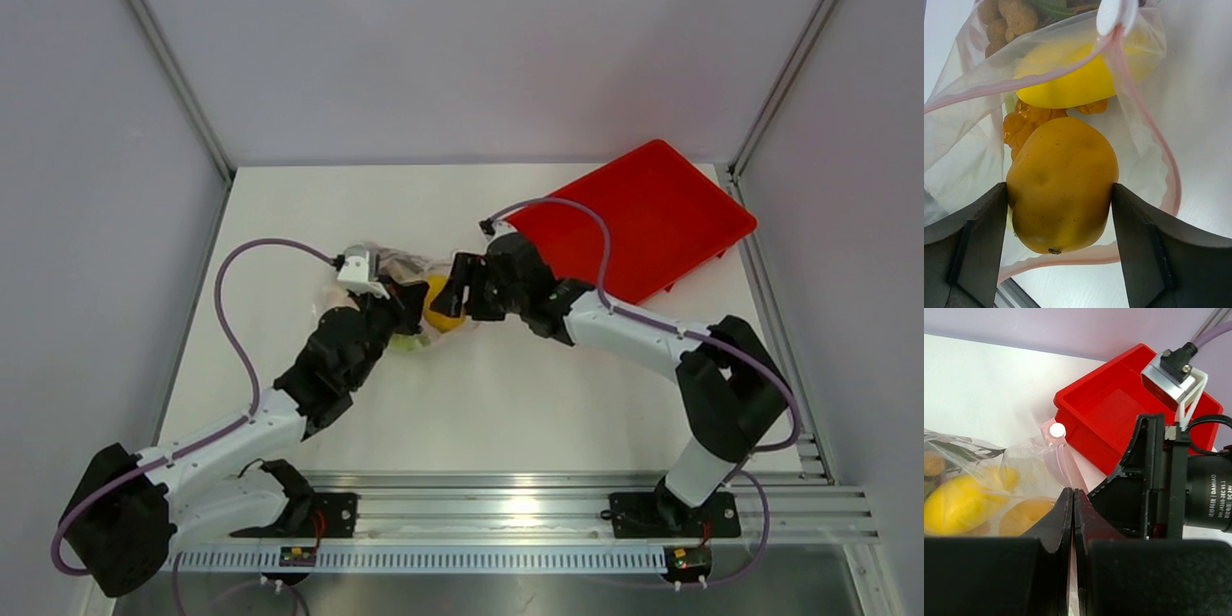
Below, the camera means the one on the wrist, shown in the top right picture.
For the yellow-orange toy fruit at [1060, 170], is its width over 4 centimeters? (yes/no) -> yes
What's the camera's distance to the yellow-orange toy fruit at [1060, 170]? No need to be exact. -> 5 inches
